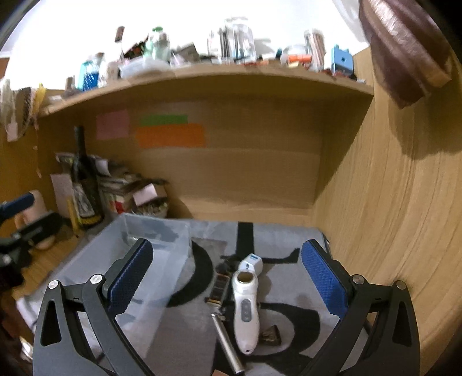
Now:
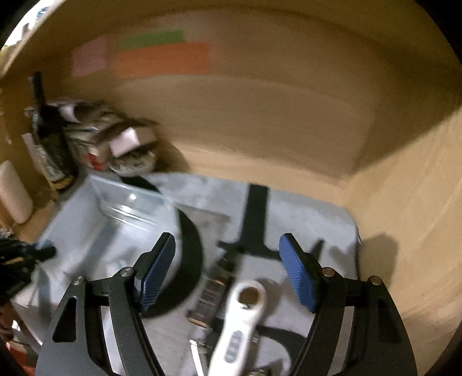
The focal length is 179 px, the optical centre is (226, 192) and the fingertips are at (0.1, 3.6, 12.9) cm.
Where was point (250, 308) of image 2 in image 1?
[250, 282]
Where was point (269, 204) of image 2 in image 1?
[255, 232]
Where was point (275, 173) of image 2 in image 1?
[256, 213]
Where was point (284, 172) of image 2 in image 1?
[263, 211]
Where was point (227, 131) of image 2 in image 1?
[219, 186]
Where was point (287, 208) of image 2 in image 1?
[269, 233]
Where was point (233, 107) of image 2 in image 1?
[222, 169]
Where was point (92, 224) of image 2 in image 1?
[120, 251]
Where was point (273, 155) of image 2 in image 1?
[254, 200]
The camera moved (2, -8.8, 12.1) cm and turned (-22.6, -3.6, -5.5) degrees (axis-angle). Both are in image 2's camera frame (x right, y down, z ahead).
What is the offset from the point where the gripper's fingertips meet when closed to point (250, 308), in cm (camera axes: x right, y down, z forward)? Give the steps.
Same point in image 1: (250, 282)
Lens distortion: too large to triangulate
Depth by eye ≈ 16.1 cm
Right of the camera ≈ 2.6 cm
Down from the camera ≈ 12.5 cm
From the fingertips = (right, down, depth) - fingertips = (2.6, 12.5, 16.1) - (0.1, 3.6, 12.9) = (2.5, 8.9, 3.2) cm
Would the fingertips close on that exact spot? no
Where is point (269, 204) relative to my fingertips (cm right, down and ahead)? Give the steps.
Same point in image 1: (255, 232)
Lens distortion: small
Corrected for the turn = (255, 232) rotated by (22.6, 3.6, 5.5) degrees = (266, 164)
Parallax in y = 164 - 204 = -40 px
Pixels from centre = 164 - 192 = -28 px
Depth = (focal length * move down - pixels from centre * move ahead) / parallax = (179 * (-8.8) - (-28) * 12.1) / (-40) = (-1575.2 - (-338.8)) / (-40) = -1236.4 / (-40) = 30.9 cm
Right of the camera ≈ 7.6 cm
Down from the camera ≈ 2.2 cm
From the fingertips = (right, down, depth) - fingertips = (7.6, 2.2, 30.9) - (0.1, 3.6, 12.9) = (7.5, -1.4, 18.0) cm
Would the fingertips close on that exact spot? no
